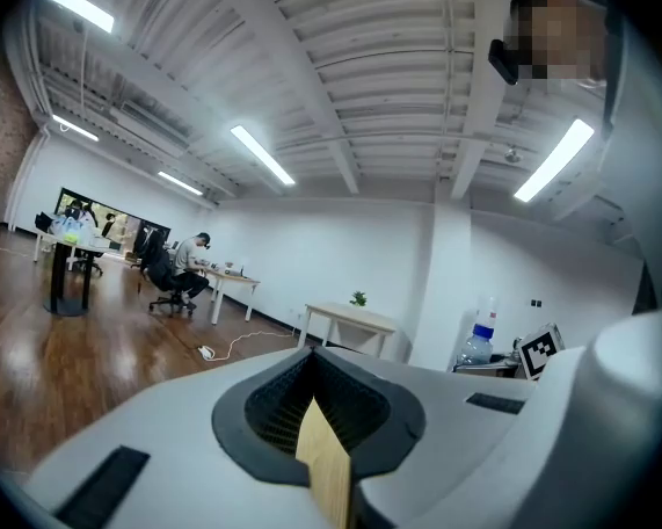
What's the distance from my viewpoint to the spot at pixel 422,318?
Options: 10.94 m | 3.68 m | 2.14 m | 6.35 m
2.14 m
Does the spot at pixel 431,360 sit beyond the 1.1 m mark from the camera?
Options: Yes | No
Yes
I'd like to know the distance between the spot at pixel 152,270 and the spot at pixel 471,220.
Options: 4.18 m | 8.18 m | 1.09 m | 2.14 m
4.18 m
